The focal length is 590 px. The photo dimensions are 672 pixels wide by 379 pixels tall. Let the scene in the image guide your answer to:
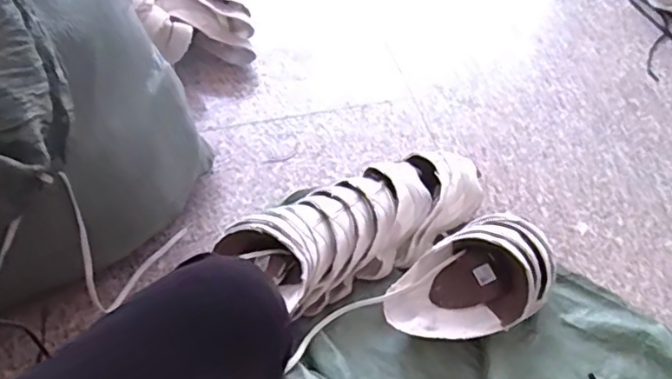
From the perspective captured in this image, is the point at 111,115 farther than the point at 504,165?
No

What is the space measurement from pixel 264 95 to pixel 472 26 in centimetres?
93.2

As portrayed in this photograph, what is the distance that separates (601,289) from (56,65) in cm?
83.3

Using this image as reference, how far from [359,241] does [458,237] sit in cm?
14.2

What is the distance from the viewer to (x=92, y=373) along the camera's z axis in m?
0.372

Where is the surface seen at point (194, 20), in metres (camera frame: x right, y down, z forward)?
(-0.276, -0.328, 1.149)

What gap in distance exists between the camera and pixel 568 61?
1.288 meters

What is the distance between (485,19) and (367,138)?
933 millimetres

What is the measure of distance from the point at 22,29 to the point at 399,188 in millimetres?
530

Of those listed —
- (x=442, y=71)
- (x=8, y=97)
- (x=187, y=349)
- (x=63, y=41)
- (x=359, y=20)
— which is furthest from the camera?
(x=442, y=71)

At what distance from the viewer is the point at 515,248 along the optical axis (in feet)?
2.719

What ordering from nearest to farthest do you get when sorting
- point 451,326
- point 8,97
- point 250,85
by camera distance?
1. point 8,97
2. point 451,326
3. point 250,85

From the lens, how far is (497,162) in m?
1.094

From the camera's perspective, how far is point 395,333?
2.841ft

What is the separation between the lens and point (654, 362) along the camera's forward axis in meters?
0.870

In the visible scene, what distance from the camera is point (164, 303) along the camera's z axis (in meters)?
0.397

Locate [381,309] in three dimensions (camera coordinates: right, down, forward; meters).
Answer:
(0.067, 0.176, 0.866)

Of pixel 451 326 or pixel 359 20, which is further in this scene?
pixel 359 20

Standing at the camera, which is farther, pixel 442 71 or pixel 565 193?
pixel 442 71

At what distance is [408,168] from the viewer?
956 millimetres

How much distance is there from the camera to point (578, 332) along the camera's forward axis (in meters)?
0.891

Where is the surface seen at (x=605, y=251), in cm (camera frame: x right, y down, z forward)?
(45.4, 10.5, 99.6)

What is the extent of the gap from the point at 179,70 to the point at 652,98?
3.210 ft
